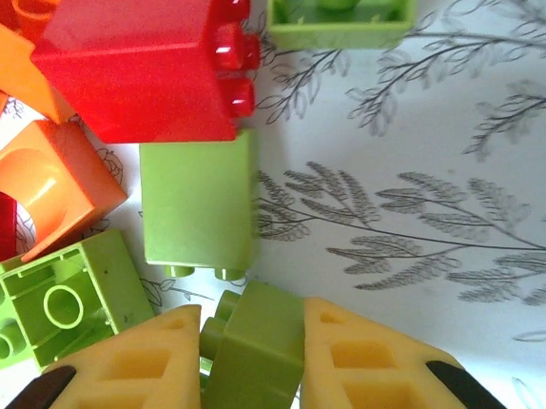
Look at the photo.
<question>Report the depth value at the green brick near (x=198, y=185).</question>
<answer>0.100 m</answer>
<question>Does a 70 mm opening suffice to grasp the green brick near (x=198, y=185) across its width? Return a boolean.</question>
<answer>true</answer>
